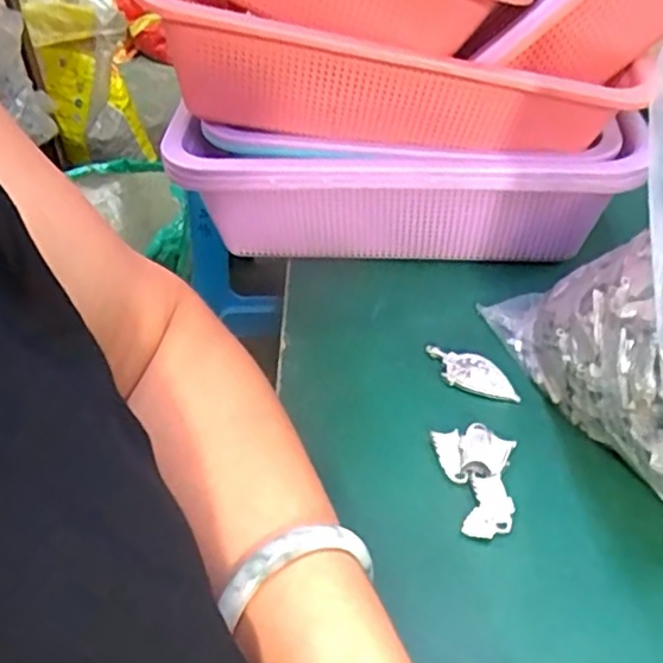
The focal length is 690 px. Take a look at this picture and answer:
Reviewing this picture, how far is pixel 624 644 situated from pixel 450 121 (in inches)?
11.35

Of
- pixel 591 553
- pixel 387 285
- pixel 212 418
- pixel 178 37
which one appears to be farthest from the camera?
pixel 387 285

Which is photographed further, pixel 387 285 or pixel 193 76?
pixel 387 285

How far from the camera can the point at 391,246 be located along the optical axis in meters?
0.468

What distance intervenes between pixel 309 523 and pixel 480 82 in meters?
0.253

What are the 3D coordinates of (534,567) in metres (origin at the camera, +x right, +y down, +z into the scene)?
(0.091, 0.106, 0.312)

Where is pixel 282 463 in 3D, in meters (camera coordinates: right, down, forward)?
(-0.020, 0.054, 0.280)

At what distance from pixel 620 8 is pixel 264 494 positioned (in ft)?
1.062

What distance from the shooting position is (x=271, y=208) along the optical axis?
444mm

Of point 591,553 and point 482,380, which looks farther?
point 482,380

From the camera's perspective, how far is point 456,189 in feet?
1.343

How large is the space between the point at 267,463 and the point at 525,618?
0.130 meters

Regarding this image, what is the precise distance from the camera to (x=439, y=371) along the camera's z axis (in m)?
0.403

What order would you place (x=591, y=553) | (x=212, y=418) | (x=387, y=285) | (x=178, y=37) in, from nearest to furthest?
(x=212, y=418), (x=591, y=553), (x=178, y=37), (x=387, y=285)

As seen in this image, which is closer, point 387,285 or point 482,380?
point 482,380

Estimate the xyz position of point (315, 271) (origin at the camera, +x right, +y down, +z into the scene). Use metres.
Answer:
(-0.011, -0.042, 0.485)

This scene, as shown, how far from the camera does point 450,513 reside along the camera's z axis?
0.333m

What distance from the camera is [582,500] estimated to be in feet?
1.100

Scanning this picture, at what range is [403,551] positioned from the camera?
321 millimetres

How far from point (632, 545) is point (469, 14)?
10.50 inches

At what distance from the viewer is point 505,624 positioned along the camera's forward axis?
0.295 metres

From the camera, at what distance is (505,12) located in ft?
1.123

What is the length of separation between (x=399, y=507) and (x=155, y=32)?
261.2 cm
